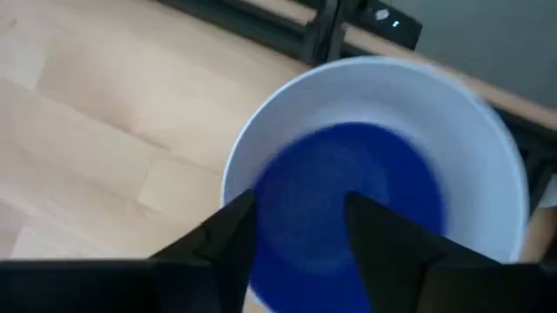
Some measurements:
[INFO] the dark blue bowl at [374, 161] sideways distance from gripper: 55 millimetres to the right
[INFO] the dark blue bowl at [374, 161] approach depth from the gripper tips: 82 millimetres
